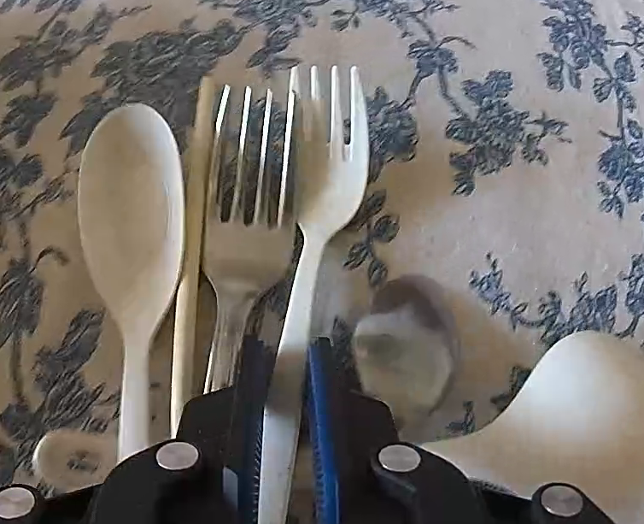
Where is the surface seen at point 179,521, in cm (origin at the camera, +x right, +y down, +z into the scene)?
(-2.0, 3.8, 6.9)

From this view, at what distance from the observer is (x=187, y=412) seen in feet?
0.302

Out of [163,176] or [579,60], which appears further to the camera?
[579,60]

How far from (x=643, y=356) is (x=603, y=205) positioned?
2.10 inches

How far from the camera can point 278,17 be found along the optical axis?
18.2 cm

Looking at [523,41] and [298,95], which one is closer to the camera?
[298,95]

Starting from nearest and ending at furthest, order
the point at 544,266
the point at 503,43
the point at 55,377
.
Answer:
the point at 55,377, the point at 544,266, the point at 503,43

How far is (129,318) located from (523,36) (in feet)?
0.591

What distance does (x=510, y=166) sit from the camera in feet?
0.544

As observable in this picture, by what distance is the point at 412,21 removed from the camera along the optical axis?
0.612 feet

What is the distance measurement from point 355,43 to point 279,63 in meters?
0.030

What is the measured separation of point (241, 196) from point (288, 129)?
0.026 m

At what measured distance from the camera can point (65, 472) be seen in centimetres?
12.2

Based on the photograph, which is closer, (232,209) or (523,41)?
(232,209)

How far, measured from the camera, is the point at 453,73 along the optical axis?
17.8 centimetres

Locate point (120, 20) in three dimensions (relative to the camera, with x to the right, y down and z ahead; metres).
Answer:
(-0.077, -0.093, 0.178)

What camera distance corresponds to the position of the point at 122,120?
0.143m

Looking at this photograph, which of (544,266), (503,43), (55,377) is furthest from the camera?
(503,43)

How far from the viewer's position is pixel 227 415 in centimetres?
9.2

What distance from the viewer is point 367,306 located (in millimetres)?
146

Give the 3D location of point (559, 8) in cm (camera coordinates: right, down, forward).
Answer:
(10.9, -11.0, 19.9)

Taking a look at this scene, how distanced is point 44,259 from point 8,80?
80mm

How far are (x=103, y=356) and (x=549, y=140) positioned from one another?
0.528ft
